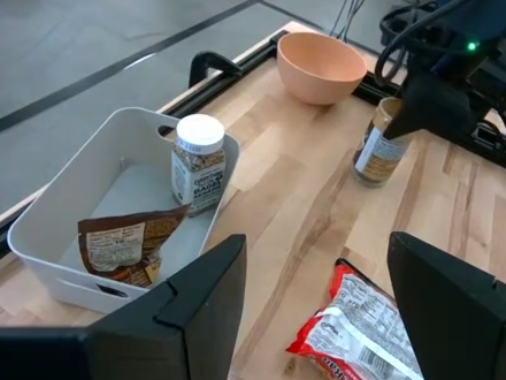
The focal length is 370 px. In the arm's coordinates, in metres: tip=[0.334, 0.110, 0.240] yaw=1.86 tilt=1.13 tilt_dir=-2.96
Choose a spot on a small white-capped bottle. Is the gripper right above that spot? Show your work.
Small white-capped bottle: pixel (197, 161)
Spot straight below the gripper: below the image
Gap right in the image ~ -0.058 m
Gap up in the image ~ 0.200 m
Image right, in the arm's axes = (cos(yaw), sin(yaw)) = (cos(1.86), sin(1.86)) = (-0.285, 0.958)
Image up, in the arm's axes = (-sin(yaw), cos(yaw)) = (-0.958, -0.285)
Move = gap right * image right + gap up * image up = -0.058 * (-0.285, 0.958) + 0.200 * (-0.958, -0.285) = (-0.175, -0.113) m
New position = tip + move = (0.334, 0.110) + (-0.175, -0.113) = (0.159, -0.003) m
Length of the move = sqrt((-0.175)**2 + (-0.113)**2) = 0.208 m
Lined up (within 0.02 m)? 0.208 >= 0.02, so no
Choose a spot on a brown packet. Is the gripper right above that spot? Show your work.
Brown packet: pixel (127, 243)
Spot straight below the gripper: below the image
Gap right in the image ~ -0.096 m
Gap up in the image ~ 0.103 m
Image right, in the arm's axes = (cos(yaw), sin(yaw)) = (cos(1.86), sin(1.86)) = (-0.285, 0.958)
Image up, in the arm's axes = (-sin(yaw), cos(yaw)) = (-0.958, -0.285)
Move = gap right * image right + gap up * image up = -0.096 * (-0.285, 0.958) + 0.103 * (-0.958, -0.285) = (-0.071, -0.121) m
New position = tip + move = (0.334, 0.110) + (-0.071, -0.121) = (0.263, -0.011) m
Length of the move = sqrt((-0.071)**2 + (-0.121)**2) = 0.140 m
Lined up (within 0.02 m)? 0.140 >= 0.02, so no
